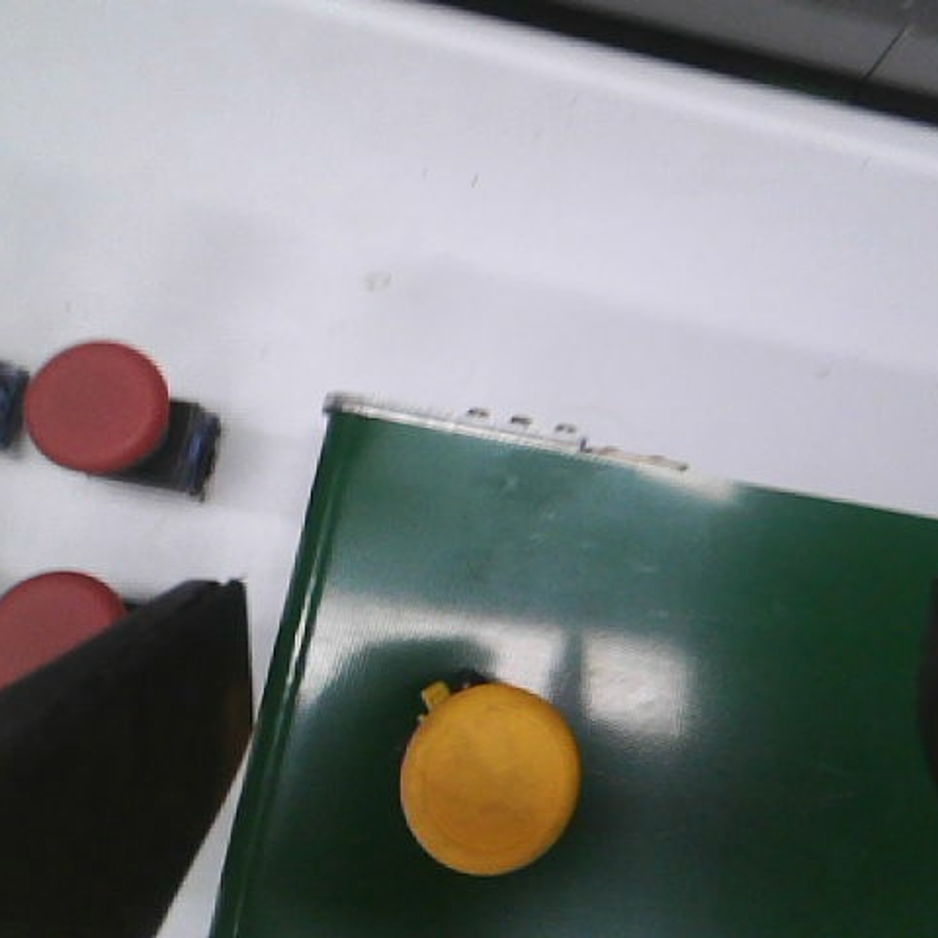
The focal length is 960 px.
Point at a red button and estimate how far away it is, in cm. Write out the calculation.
Location: (98, 401)
Edge pixels: (96, 342), (96, 471)
Span in the image = 471 − 342 = 129 px
Real span ≈ 3.7 cm
Distance from the camera = focal length × real span / span in the image = 960 × 3.7 / 129 = 27.5 cm
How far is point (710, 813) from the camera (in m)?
0.276
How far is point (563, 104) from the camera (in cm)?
39.4
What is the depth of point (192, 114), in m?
0.371
